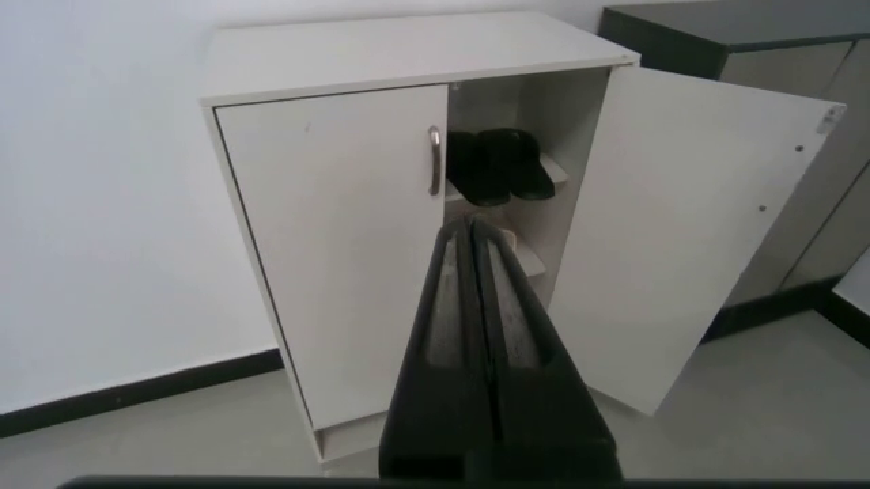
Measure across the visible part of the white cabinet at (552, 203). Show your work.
Real size ≈ 60.3 cm
Edge pixels: (248, 250), (808, 165)
Size in pixels = √((808 − 248)² + (250 − 165)²) = 566 px
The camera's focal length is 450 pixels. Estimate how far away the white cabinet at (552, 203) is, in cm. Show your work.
Distance from the camera = focal length × real size ÷ size in pixels = 450 × 60.3 ÷ 566 = 47.9 cm
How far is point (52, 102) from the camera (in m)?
0.565
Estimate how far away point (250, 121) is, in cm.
39.3
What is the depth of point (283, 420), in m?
0.914
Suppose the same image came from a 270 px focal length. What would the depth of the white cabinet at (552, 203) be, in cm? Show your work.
Distance from the camera = focal length × real size ÷ size in pixels = 270 × 60.3 ÷ 566 = 28.8 cm
